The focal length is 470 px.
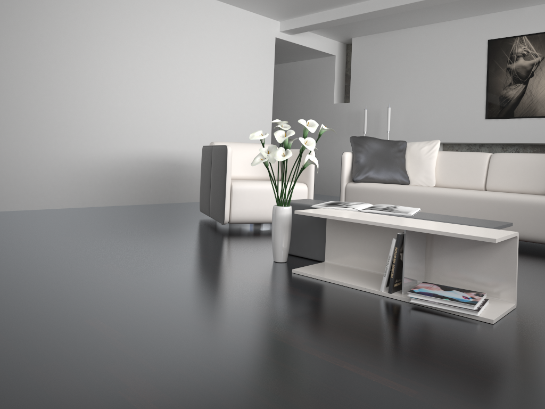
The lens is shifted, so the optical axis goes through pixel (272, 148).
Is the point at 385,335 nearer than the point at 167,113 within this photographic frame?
Yes

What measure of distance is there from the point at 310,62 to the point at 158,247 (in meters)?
5.65

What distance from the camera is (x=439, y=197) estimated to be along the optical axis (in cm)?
374

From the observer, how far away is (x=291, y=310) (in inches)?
70.5

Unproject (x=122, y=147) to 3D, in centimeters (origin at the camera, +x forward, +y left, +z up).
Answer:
(496, 159, 1)

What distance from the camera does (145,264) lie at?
7.93 feet

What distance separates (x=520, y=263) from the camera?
2.84 meters

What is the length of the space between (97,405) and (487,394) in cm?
96

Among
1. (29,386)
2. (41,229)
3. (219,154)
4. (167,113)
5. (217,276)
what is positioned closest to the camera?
(29,386)

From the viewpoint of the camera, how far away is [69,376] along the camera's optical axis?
47.4 inches

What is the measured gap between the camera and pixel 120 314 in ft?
5.48

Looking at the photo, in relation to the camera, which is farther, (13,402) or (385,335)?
(385,335)

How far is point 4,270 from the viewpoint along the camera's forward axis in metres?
2.19

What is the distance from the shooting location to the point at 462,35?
6.14 meters

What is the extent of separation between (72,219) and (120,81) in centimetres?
168

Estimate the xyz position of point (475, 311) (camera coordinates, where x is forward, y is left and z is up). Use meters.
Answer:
(1.78, -0.77, -0.62)

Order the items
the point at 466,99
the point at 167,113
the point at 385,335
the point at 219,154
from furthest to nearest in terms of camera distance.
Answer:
the point at 466,99, the point at 167,113, the point at 219,154, the point at 385,335

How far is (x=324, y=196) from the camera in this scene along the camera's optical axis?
7.26 m

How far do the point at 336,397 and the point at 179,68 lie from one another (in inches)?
186

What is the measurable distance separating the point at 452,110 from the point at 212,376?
18.6 ft

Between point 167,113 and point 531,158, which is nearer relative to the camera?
point 531,158

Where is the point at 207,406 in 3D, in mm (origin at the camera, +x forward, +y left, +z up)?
(1086, 150, -598)

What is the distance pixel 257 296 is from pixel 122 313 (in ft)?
1.82
